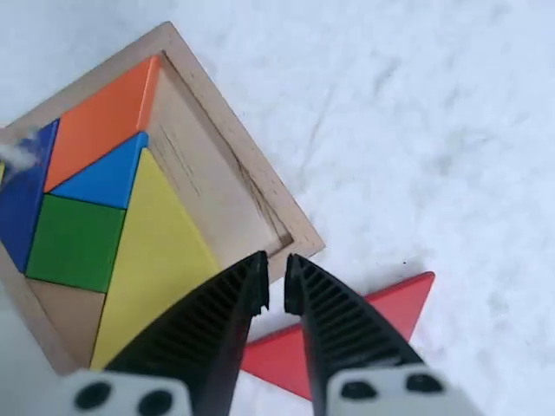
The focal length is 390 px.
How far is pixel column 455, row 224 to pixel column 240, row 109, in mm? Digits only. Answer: 110
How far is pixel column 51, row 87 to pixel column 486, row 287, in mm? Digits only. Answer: 212
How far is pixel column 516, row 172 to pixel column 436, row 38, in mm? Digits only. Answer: 71
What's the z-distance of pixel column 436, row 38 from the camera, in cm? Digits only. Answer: 17.9
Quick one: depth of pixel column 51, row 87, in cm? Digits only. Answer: 17.4
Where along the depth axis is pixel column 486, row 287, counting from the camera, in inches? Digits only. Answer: 6.9
